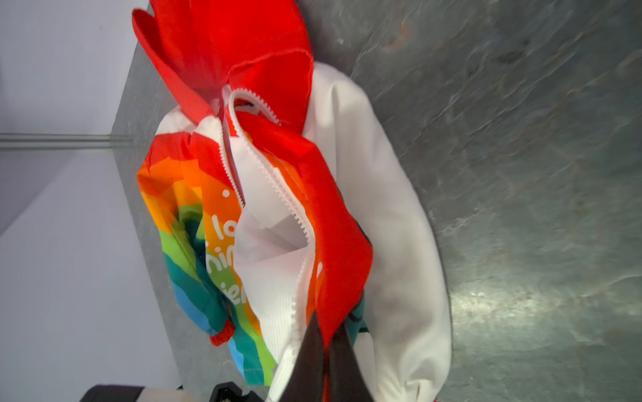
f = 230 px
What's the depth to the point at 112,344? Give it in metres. The camera is 0.580 m from the point at 112,344.
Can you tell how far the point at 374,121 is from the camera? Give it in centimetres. That's 16.6 cm.
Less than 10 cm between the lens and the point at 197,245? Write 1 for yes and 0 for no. 0
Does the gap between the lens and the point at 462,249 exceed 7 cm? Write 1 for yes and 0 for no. 1
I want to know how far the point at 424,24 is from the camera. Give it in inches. I'd say 5.6 in.
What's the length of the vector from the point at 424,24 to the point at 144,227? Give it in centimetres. It comes to 73.1 cm.
